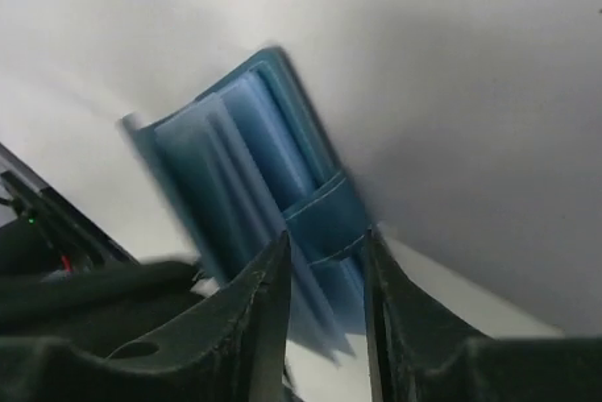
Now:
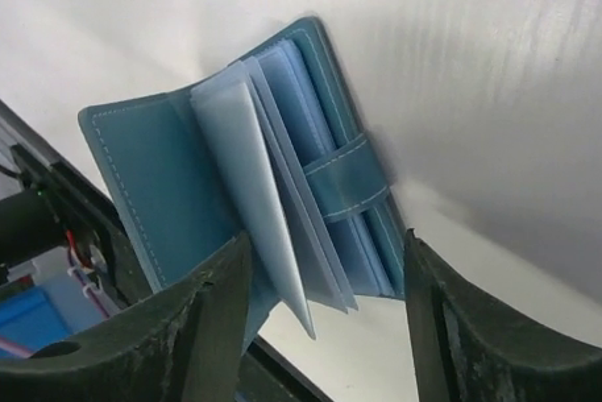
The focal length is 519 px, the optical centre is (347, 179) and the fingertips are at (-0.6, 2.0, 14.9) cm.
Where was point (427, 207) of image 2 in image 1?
[413, 249]
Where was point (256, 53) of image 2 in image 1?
[218, 88]
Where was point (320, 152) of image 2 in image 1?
[301, 193]
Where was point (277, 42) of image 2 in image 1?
[240, 76]
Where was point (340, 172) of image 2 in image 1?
[322, 213]
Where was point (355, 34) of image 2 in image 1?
[320, 66]
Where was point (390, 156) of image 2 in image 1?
[372, 195]
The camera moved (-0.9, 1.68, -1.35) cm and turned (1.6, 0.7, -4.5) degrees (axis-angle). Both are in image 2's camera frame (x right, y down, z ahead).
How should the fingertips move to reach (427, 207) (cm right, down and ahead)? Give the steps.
In image 1: (413, 249)
Lens distortion: small
Without the rotation = (413, 249) rotated by (-1.6, -0.7, 4.5) degrees = (401, 268)
Parallax in y = 268 − 207 = 61 px
Pixels from centre = 268 − 179 = 89 px
Depth = (focal length × move down − pixels from centre × move ahead) ÷ parallax = (519 × 1.68 − 89 × (-1.35)) ÷ 61 = (871.92 − (-120.15)) ÷ 61 = 992.07 ÷ 61 = 16.3 cm
Right of the camera = (x − centre x) × depth ÷ focal length = (427 − 347) × 16.3 ÷ 519 = 2.5 cm
Down from the camera = (y − centre y) × depth ÷ focal length = (207 − 179) × 16.3 ÷ 519 = 0.9 cm
From the fingertips = (right, down, depth) − fingertips = (2.5, 0.9, 16.3) − (-0.6, 2.0, 14.9) = (3.1, -1.1, 1.4) cm
Between the fingers? no
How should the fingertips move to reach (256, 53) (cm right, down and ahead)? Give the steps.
In image 1: (218, 88)
Lens distortion: small
Without the rotation = (218, 88) rotated by (-1.6, -0.7, 4.5) degrees = (219, 93)
Parallax in y = 93 − 53 = 40 px
Pixels from centre = 93 − 179 = -86 px
Depth = (focal length × move down − pixels from centre × move ahead) ÷ parallax = (519 × 1.68 − (-86) × (-1.35)) ÷ 40 = (871.92 − 116.1) ÷ 40 = 755.82 ÷ 40 = 18.9 cm
Right of the camera = (x − centre x) × depth ÷ focal length = (256 − 347) × 18.9 ÷ 519 = -3.3 cm
Down from the camera = (y − centre y) × depth ÷ focal length = (53 − 179) × 18.9 ÷ 519 = -4.6 cm
From the fingertips = (right, down, depth) − fingertips = (-3.3, -4.6, 18.9) − (-0.6, 2.0, 14.9) = (-2.7, -6.6, 4.0) cm
Between the fingers? no
